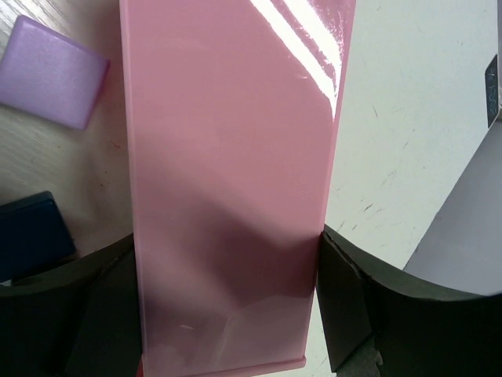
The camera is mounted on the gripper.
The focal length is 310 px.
When laying out callouts, which side of the lilac cube at (x=51, y=76), left or right, is nearer the gripper?
right
Reading the photo left to right like a line of English text, do you come to the lilac cube at (x=51, y=76) after or before the photo's centre?
before
